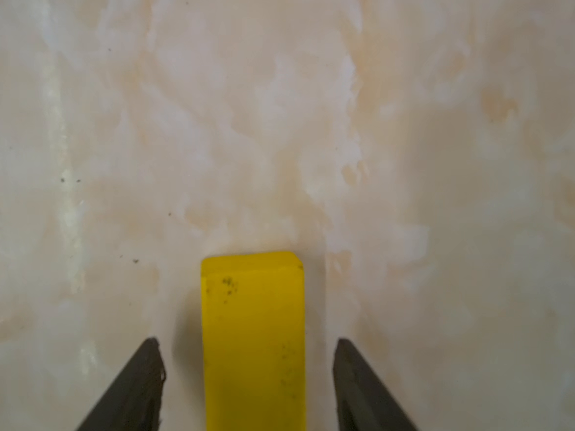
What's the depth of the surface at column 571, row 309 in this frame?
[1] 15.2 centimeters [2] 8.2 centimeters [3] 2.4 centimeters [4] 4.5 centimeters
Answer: [1] 15.2 centimeters
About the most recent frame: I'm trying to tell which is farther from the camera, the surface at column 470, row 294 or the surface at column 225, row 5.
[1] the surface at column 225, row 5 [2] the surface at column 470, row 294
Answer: [2] the surface at column 470, row 294
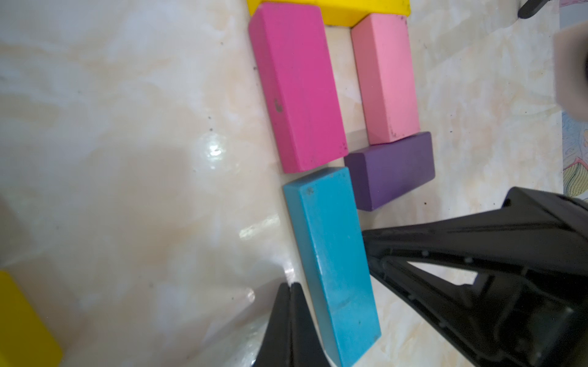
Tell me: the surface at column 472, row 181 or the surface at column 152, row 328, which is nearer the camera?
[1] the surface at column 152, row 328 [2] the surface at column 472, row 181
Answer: [1] the surface at column 152, row 328
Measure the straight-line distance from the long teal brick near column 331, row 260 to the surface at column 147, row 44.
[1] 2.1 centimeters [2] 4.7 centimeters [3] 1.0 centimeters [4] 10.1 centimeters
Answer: [4] 10.1 centimeters
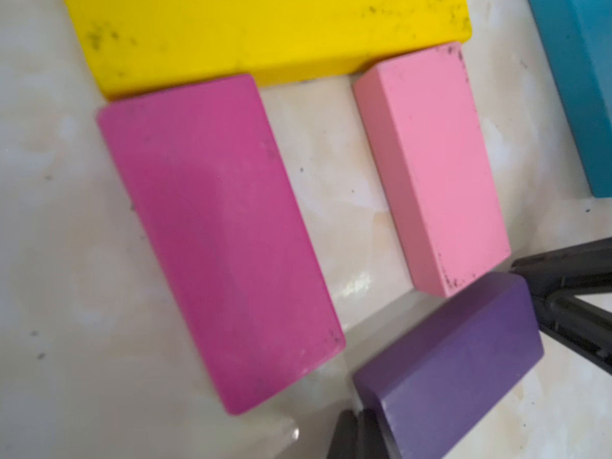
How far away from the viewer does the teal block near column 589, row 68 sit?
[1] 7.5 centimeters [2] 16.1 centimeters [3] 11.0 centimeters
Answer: [3] 11.0 centimeters
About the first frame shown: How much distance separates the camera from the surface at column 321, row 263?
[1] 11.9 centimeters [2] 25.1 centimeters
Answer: [1] 11.9 centimeters
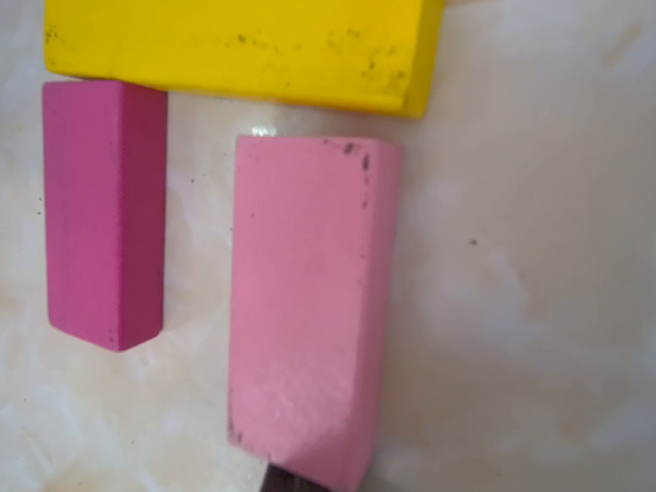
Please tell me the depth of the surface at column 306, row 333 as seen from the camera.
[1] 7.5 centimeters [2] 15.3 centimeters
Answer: [1] 7.5 centimeters
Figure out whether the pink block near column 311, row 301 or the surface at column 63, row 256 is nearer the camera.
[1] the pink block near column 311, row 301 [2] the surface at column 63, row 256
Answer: [1] the pink block near column 311, row 301
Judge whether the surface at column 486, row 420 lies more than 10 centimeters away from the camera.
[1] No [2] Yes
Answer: [1] No
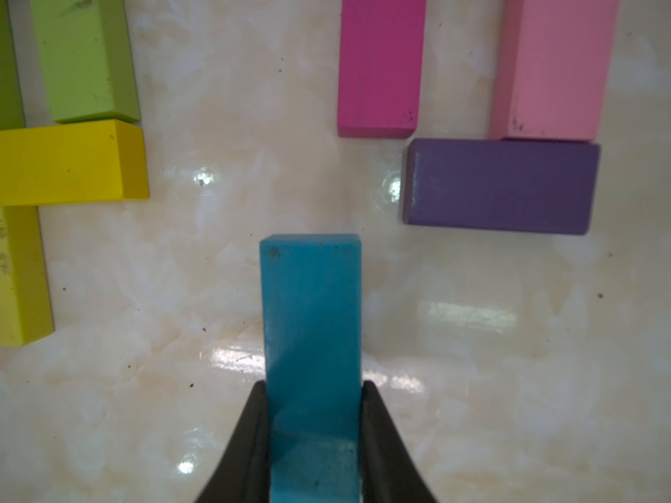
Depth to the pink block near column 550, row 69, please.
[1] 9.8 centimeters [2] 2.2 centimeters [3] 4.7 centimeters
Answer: [1] 9.8 centimeters
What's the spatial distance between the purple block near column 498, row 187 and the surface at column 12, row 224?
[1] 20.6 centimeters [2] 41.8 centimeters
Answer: [1] 20.6 centimeters
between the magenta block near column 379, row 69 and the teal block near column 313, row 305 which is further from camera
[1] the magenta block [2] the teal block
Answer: [1] the magenta block
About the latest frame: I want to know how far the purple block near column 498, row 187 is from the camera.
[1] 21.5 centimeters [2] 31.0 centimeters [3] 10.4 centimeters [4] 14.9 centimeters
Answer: [3] 10.4 centimeters
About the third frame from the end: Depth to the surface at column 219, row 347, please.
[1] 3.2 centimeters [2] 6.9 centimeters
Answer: [2] 6.9 centimeters
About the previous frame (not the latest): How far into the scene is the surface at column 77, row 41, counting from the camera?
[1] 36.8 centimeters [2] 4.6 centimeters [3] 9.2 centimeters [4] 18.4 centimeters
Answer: [3] 9.2 centimeters
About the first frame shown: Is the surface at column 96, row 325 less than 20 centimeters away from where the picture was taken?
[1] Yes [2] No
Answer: [1] Yes
